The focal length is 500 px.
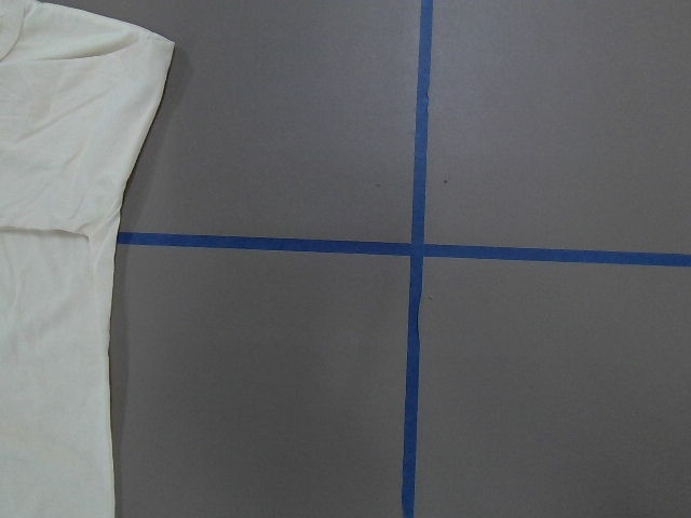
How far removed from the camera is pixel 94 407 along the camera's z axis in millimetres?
392

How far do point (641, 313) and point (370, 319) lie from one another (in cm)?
21.2

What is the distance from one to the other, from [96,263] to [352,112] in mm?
242

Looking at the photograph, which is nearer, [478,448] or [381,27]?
[478,448]

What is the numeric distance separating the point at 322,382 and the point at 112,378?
16.6 cm

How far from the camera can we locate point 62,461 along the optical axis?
38.7cm

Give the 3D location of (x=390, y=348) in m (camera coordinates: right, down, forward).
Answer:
(0.034, 0.071, 0.392)

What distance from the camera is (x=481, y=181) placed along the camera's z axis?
0.404m

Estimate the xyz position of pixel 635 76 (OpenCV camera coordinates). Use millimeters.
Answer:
(238, -150, 411)

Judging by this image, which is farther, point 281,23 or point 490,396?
point 281,23

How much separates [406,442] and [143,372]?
214 millimetres

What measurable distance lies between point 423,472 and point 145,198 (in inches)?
12.24

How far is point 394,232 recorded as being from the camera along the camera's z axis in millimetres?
402

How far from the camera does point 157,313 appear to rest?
400 millimetres

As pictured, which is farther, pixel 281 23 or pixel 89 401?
pixel 281 23

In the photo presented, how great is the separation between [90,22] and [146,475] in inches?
14.91

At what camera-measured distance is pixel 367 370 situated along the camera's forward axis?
391mm

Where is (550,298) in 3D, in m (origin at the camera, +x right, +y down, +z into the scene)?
(0.160, 0.032, 0.393)

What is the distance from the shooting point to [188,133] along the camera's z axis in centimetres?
41.5

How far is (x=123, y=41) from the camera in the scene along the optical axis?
424mm

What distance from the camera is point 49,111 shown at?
420mm
